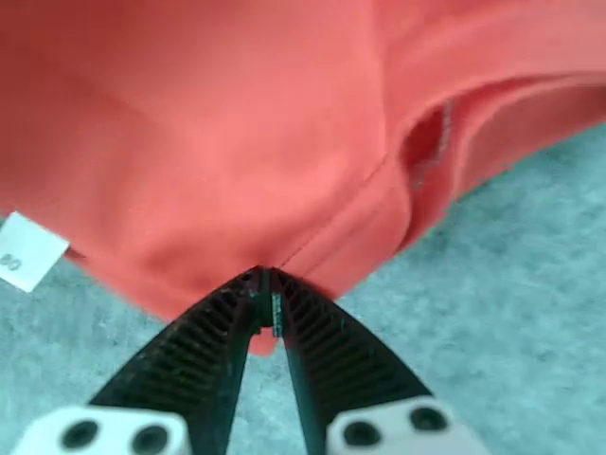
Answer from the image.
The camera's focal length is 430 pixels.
Operator: Find the distance between the shirt seen at <208, 142> and the spot at pixel <454, 28>. Report lengths in centimetres.
Robot: 7.2
Operator: Find the distance between the spot at pixel <102, 183> and the spot at pixel <495, 66>. Report lengths in centimetres.
Robot: 11.3
Operator: Find the distance between the spot at pixel <222, 185> and the spot at pixel <527, 69>. Report lengths in centimetres.
Robot: 8.7
Operator: Find the distance between the spot at pixel <27, 325> and the spot at pixel <398, 317>. Report lengths in centimetres.
Robot: 14.0
Operator: Determine whether the spot at pixel <222, 185> or the spot at pixel <454, 28> is closer to the camera.
Robot: spot at pixel <454, 28>
Operator: What's the depth of the shirt seen at <208, 142> in this frame (centimetres)?
Robot: 12.7
Operator: checking depth order, the spot at pixel <398, 317> or the spot at pixel <527, 69> nearer the camera?
Robot: spot at pixel <527, 69>
Operator: Estimate the distance between the camera and the spot at pixel <102, 183>. Report lengths in centimetres.
Robot: 13.1
